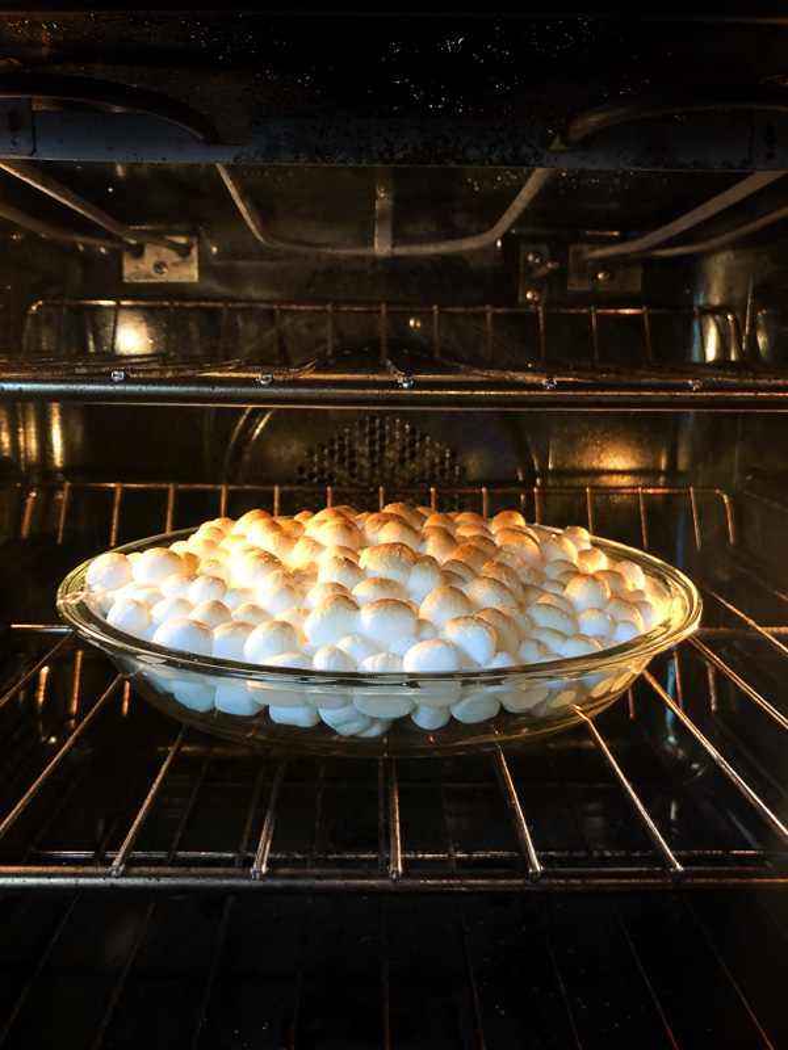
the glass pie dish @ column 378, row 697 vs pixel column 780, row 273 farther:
pixel column 780, row 273
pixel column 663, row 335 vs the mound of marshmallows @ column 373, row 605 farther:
pixel column 663, row 335
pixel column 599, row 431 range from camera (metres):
0.739
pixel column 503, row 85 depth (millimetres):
467
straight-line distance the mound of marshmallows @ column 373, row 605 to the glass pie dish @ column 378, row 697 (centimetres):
6.3
